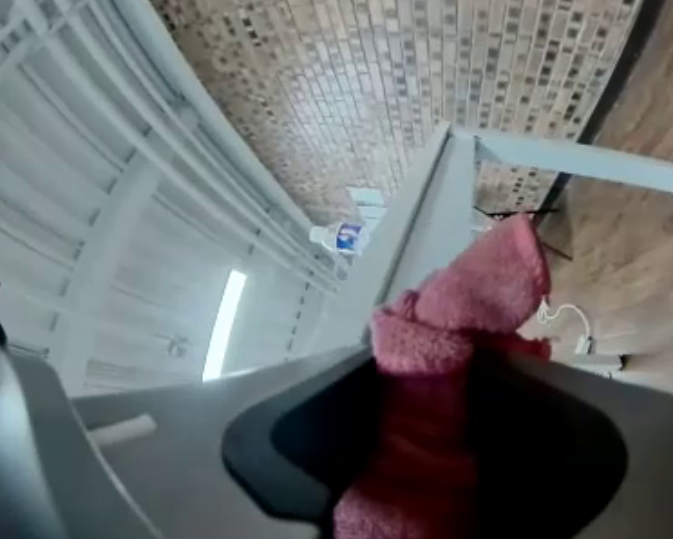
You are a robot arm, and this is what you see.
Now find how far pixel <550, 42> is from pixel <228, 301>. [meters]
2.66 m

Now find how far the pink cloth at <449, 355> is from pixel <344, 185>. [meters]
2.25 m

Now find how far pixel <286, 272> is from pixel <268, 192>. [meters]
1.53 m

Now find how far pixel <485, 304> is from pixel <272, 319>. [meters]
4.04 m

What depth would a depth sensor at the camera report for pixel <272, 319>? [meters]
3.96 m

